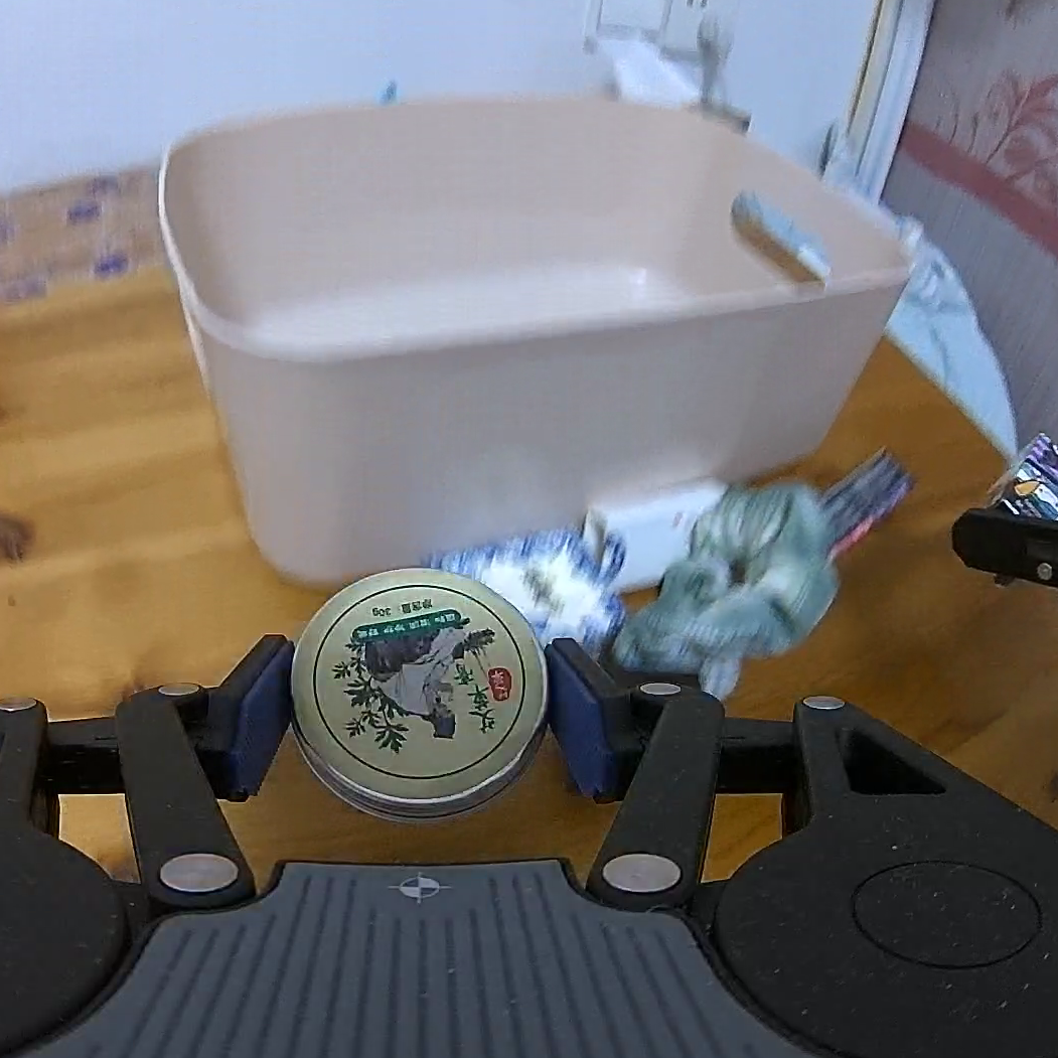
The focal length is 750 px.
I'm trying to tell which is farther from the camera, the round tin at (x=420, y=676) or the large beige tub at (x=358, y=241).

The large beige tub.

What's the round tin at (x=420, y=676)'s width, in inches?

2 in.

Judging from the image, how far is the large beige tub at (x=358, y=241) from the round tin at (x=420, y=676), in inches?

11 in.

